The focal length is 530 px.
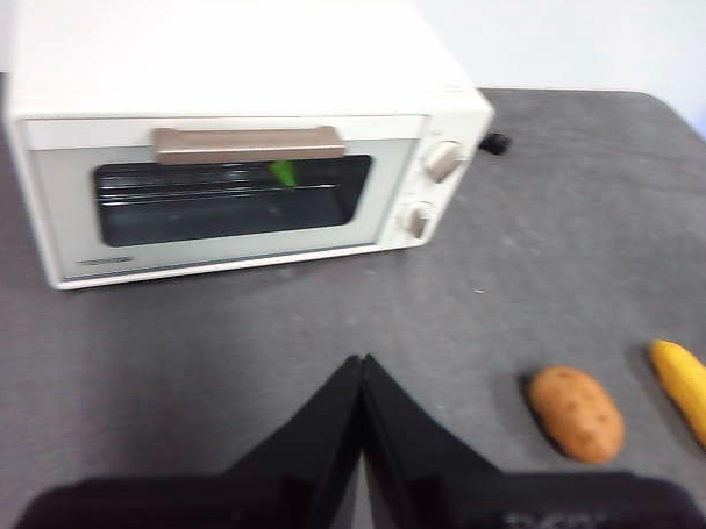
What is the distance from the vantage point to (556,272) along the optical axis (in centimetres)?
64.2

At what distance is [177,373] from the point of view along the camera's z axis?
1.492ft

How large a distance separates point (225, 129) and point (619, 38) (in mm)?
829

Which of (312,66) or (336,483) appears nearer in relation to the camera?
(336,483)

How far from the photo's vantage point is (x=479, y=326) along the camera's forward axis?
0.561m

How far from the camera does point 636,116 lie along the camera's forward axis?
96.3cm

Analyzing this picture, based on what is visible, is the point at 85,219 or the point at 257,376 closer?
the point at 85,219

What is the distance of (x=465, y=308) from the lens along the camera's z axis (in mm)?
573

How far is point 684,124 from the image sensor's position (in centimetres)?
98.7

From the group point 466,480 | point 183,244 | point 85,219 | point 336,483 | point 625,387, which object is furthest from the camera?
point 625,387

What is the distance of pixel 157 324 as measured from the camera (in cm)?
48.1

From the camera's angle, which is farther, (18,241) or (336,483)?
(18,241)

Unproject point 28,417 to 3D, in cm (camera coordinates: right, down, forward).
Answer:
(-24.6, 11.7, 40.6)

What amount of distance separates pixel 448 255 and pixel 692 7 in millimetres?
700

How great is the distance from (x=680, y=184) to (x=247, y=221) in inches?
28.67

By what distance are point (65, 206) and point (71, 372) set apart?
142 mm

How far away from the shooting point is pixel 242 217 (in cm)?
46.3

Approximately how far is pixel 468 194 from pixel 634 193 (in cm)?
28.6

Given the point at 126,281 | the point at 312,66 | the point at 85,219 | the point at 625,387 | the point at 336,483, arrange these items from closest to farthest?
the point at 336,483
the point at 85,219
the point at 312,66
the point at 126,281
the point at 625,387

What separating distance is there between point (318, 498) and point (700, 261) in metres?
0.808

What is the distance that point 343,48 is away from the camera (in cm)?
46.1

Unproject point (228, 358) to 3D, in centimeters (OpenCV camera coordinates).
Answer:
(-11.1, 8.4, 47.4)

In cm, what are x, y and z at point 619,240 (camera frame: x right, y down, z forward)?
(36.0, -3.3, 71.2)
